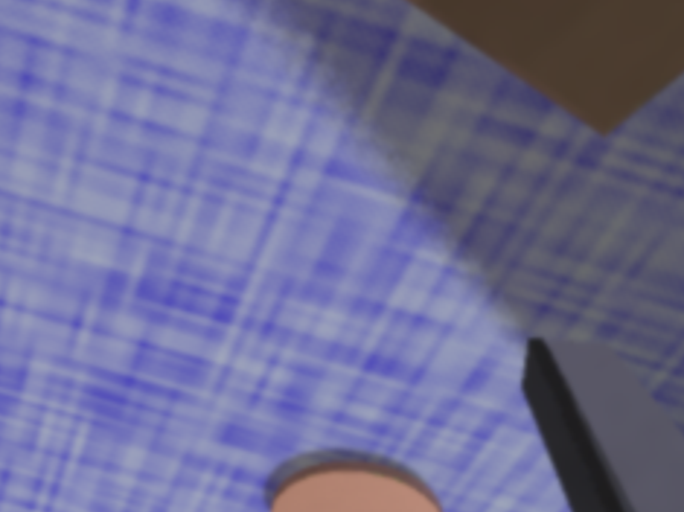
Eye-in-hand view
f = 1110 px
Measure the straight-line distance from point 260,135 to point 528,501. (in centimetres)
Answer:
7.5
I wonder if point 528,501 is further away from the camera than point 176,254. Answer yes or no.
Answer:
Yes
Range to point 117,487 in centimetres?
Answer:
17.4
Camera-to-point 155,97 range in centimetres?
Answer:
12.1
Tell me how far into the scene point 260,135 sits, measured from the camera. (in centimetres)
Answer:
12.4
